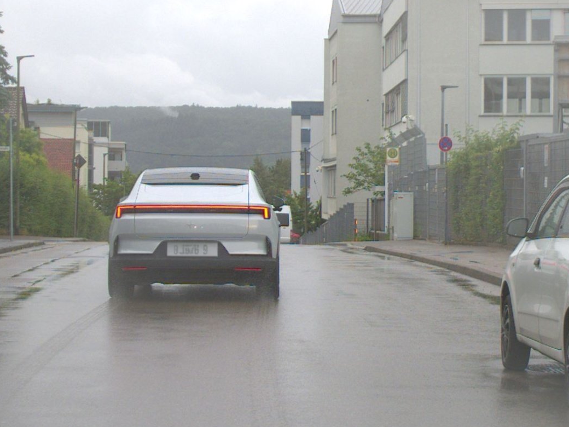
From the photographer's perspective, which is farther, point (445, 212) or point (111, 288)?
point (445, 212)

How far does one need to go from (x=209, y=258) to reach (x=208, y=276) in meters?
0.20

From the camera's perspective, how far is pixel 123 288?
20567 mm

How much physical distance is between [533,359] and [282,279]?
6704 mm

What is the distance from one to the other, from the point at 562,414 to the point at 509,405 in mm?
350

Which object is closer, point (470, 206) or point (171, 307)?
point (171, 307)

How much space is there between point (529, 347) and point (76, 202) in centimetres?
6320

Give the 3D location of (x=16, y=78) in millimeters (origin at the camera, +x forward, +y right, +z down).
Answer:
(67770, -9730, -4875)

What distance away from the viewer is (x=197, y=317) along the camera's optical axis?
60.2 feet

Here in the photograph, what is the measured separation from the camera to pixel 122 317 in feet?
59.2

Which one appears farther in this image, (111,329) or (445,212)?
(445,212)

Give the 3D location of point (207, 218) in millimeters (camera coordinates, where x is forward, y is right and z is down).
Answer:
(20375, -840, 57)

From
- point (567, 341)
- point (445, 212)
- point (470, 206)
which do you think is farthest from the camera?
point (445, 212)

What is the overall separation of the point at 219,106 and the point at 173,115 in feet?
1.66

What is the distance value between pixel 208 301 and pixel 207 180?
4.64 feet

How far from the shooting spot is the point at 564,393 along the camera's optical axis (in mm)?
11923

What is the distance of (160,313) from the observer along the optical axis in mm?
20424

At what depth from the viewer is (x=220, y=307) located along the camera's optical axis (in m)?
20.4

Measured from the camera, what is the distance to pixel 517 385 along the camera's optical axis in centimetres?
1385

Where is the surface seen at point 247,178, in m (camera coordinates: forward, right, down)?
(20.99, -0.42, -0.39)

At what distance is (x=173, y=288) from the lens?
2045 cm

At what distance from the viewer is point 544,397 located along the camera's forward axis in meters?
12.0

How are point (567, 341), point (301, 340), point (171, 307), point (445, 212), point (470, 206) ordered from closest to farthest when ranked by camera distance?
point (567, 341) → point (301, 340) → point (171, 307) → point (470, 206) → point (445, 212)
